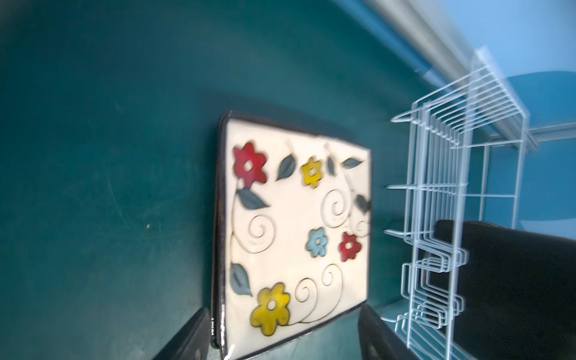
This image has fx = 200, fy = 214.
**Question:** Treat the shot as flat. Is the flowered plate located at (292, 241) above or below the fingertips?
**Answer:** Above

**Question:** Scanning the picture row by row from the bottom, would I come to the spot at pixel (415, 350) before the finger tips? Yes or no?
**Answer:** Yes

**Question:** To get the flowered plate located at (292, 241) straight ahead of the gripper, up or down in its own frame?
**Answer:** Down

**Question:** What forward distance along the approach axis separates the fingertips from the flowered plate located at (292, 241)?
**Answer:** About 13 centimetres

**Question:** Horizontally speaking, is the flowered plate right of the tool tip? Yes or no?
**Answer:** Yes

